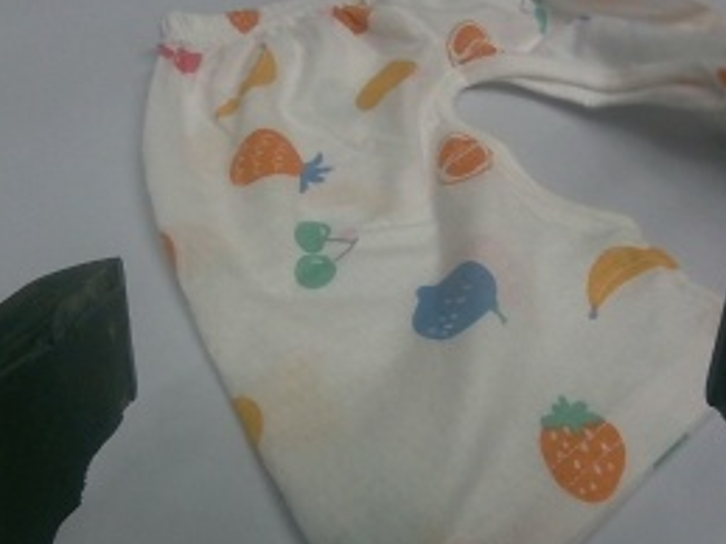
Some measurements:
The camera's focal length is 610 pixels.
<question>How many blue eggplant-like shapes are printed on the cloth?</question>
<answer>There is one blue eggplant-like shape.</answer>
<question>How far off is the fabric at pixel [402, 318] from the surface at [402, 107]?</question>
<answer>around 115 millimetres</answer>
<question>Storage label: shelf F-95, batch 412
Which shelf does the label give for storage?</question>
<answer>Shelf F-95</answer>
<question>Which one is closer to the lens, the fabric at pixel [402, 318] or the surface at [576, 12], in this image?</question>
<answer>the fabric at pixel [402, 318]</answer>
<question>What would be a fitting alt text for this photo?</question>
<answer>A white cloth garment with a colorful fruit print lies on a pale surface between dark gripper parts.</answer>
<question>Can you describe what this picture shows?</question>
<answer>A white garment printed with orange, yellow, green and blue fruit shapes lies on a plain light surface, with dark gripper parts at the left and right edges.</answer>
